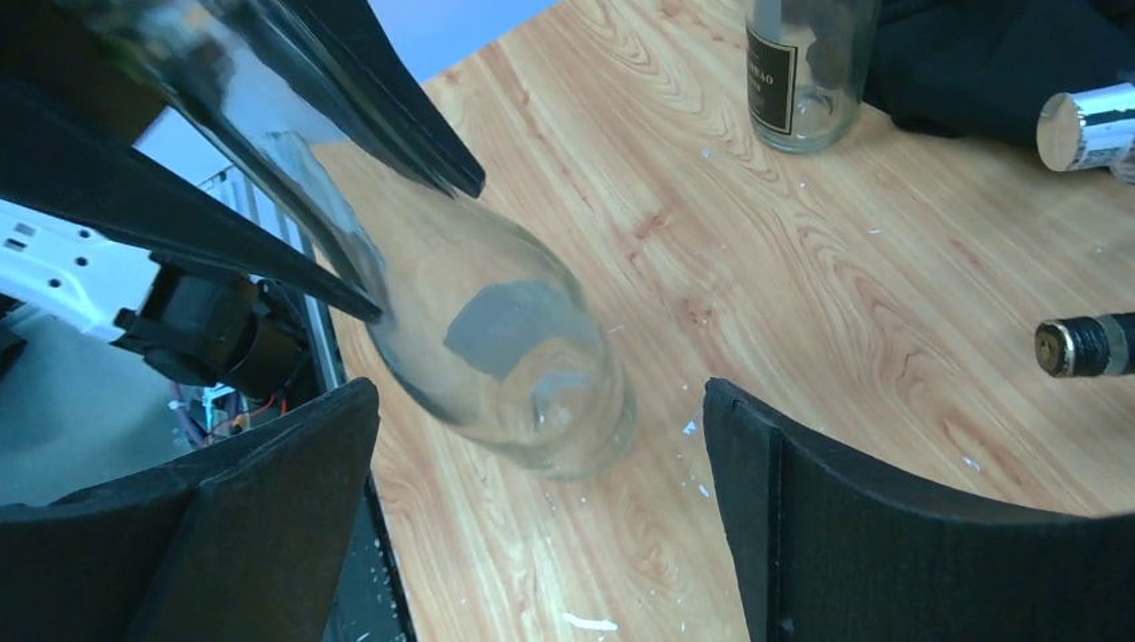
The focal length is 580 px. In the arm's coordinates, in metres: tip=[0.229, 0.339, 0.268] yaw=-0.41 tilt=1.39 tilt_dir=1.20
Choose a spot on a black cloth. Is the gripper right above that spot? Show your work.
Black cloth: pixel (975, 59)
Spot straight below the gripper: (657, 542)
Offset right in the image ~ 0.238 m
Offset up in the image ~ 0.269 m
Image right, in the arm's axes = (cos(yaw), sin(yaw)) = (cos(-0.41), sin(-0.41)) = (0.917, -0.399)
Image up, in the arm's axes = (-sin(yaw), cos(yaw)) = (0.399, 0.917)
Move = offset right * image right + offset up * image up = 0.238 * (0.917, -0.399) + 0.269 * (0.399, 0.917) = (0.326, 0.152) m
Target = tip + move = (0.229, 0.339) + (0.326, 0.152) = (0.555, 0.491) m
Distance to move = sqrt(0.326**2 + 0.152**2) = 0.360 m
Lined up (within 0.02 m)? 0.360 >= 0.02, so no
